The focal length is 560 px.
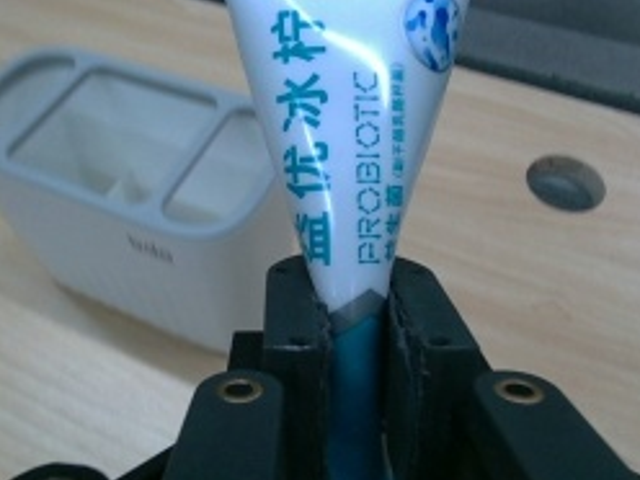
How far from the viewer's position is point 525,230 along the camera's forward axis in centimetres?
34.7

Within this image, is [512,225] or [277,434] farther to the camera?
[512,225]

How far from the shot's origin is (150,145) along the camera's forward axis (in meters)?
0.29

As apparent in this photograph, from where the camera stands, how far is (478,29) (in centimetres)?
146.5

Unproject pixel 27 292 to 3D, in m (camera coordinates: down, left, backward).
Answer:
(0.031, 0.170, -0.317)

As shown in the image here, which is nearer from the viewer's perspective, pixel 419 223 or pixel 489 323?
pixel 489 323

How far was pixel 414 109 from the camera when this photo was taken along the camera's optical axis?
0.08m

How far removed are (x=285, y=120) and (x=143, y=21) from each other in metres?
0.45

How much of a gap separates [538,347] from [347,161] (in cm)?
25.7

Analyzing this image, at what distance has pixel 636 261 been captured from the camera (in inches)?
13.17

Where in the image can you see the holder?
[117,189]

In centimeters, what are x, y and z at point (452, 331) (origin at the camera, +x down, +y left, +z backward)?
(1.3, -1.9, -7.9)

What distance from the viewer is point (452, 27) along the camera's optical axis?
8.1 cm

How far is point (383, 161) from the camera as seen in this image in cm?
8.3

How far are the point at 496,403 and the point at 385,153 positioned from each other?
0.123 feet

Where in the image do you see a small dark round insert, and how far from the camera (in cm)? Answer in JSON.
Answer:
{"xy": [566, 181], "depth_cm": 37.4}

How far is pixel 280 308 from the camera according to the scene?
0.279ft

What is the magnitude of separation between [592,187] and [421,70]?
13.07 inches
